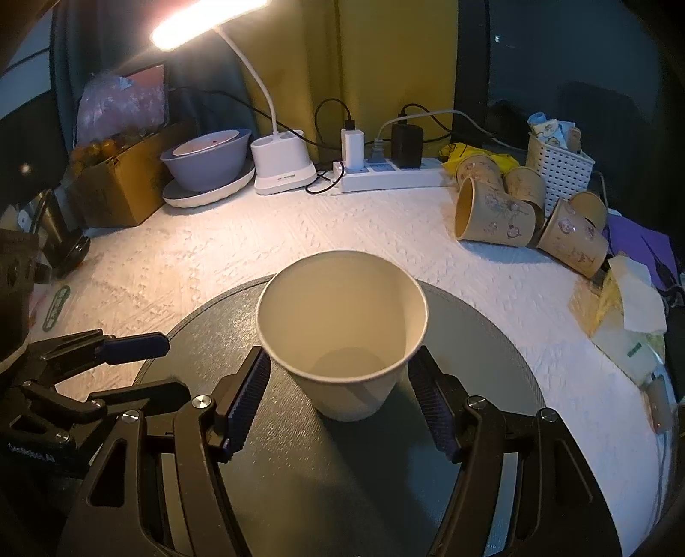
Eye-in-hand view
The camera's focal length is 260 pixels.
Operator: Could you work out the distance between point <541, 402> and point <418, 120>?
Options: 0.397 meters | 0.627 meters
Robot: 0.397 meters
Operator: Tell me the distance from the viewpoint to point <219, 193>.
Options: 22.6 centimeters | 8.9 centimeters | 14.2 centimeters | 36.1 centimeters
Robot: 36.1 centimeters
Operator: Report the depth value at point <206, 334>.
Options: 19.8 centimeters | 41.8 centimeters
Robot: 19.8 centimeters
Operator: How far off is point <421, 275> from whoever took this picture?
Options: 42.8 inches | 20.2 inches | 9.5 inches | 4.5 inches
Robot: 9.5 inches
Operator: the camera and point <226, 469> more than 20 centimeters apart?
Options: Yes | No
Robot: No
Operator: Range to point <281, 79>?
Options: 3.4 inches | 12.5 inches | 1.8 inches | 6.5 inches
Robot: 12.5 inches
